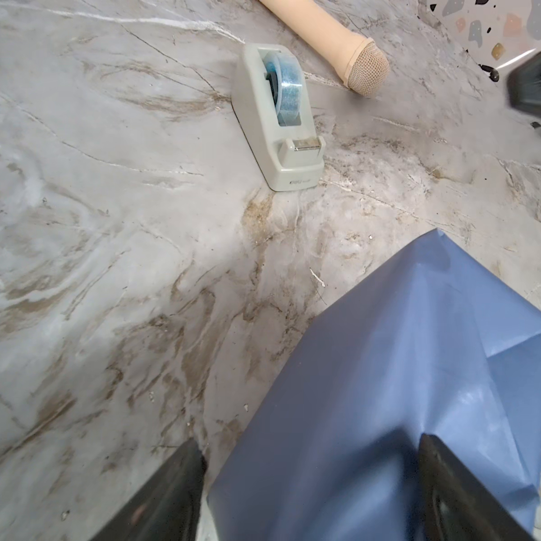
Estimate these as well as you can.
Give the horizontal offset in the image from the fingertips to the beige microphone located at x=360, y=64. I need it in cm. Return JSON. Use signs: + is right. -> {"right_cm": 5.9}
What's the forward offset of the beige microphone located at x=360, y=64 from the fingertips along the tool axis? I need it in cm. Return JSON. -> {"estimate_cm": 33.7}
